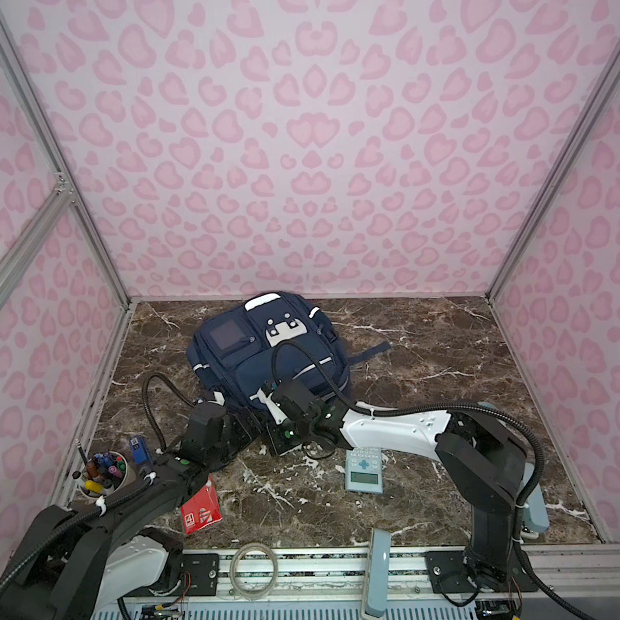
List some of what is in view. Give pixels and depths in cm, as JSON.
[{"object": "coiled white cable", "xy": [259, 546], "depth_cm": 76.6}, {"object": "aluminium base rail", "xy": [303, 573], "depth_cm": 76.2}, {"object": "grey-blue bar on rail", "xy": [381, 539], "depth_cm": 75.6}]
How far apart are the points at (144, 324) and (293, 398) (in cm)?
66.7
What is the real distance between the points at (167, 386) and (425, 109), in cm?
82.0
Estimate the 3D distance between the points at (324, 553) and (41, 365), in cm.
74.6
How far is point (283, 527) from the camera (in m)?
0.810
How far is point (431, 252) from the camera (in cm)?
114.9
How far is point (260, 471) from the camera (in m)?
0.884
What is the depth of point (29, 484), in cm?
83.5
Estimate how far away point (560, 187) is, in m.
0.954
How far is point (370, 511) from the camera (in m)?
0.823
